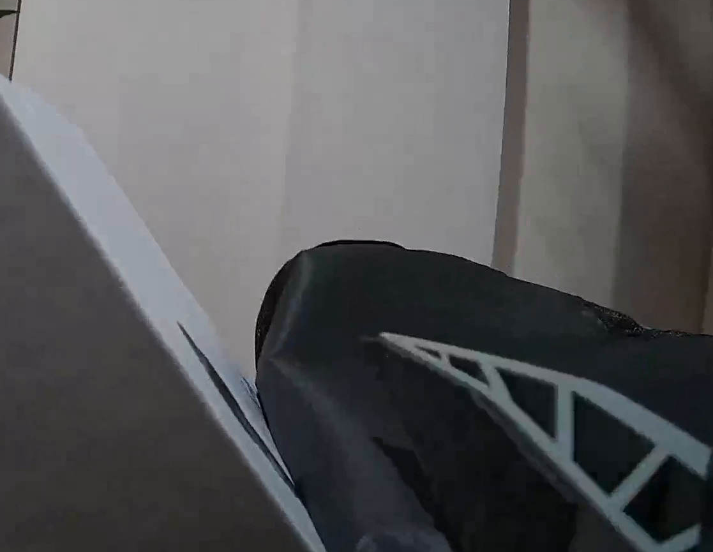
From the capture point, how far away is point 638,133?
1901 millimetres

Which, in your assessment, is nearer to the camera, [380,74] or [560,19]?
[380,74]

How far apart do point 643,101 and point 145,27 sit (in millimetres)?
1442

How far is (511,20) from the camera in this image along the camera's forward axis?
177.8 cm

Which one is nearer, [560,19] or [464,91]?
[464,91]

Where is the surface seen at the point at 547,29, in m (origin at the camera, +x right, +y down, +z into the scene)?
(0.563, -0.684, 1.805)

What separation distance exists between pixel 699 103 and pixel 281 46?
1260mm

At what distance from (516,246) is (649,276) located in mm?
427

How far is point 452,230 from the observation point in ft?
5.279

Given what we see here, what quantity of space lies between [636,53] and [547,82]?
0.303m

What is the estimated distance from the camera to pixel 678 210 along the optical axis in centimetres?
195.5

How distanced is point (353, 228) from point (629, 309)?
0.905m

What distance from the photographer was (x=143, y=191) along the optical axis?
5.262 ft

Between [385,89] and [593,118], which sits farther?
[593,118]

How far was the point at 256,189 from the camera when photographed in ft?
5.474

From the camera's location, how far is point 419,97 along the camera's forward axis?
154.9 centimetres

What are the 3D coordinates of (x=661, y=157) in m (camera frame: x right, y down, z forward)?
(0.899, -0.329, 1.925)

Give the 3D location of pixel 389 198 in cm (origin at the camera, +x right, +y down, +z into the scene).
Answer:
(9.0, -18.2, 156.5)

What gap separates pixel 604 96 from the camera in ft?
6.118

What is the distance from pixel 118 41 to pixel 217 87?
1.006 ft

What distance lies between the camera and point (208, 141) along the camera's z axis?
1.625 m
